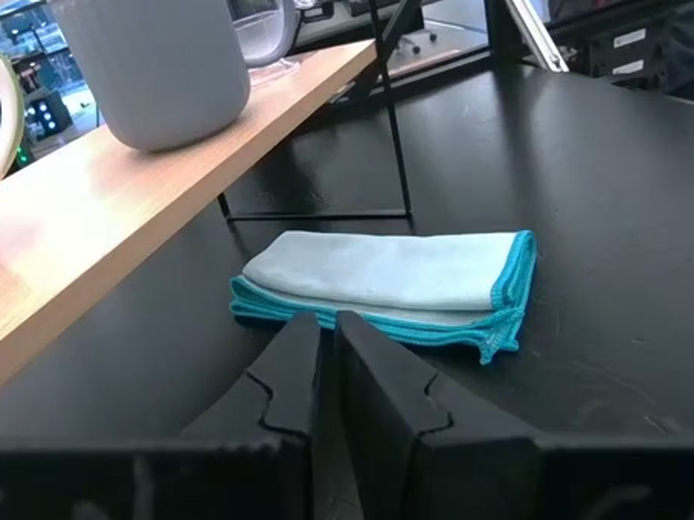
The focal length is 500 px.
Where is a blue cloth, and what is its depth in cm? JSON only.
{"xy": [438, 288], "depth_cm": 29.9}
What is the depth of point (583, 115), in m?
0.49
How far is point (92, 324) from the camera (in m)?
0.43
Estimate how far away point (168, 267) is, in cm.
48.4
